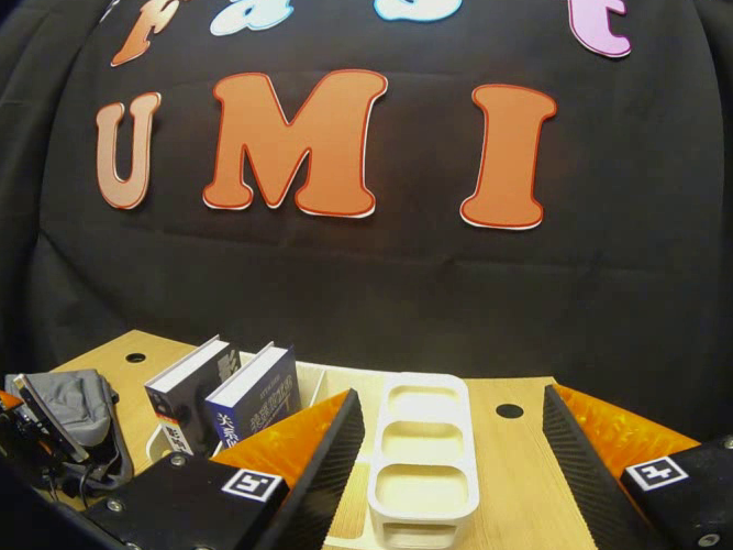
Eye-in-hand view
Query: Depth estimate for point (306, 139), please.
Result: Somewhere near 57.5 cm.
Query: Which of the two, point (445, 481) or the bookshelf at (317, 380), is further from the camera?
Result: That's the bookshelf at (317, 380).
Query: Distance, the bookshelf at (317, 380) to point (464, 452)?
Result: It comes to 21.4 cm.
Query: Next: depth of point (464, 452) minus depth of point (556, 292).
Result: Around -32.7 cm, I think.
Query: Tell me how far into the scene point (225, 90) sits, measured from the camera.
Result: 57.0 cm from the camera.
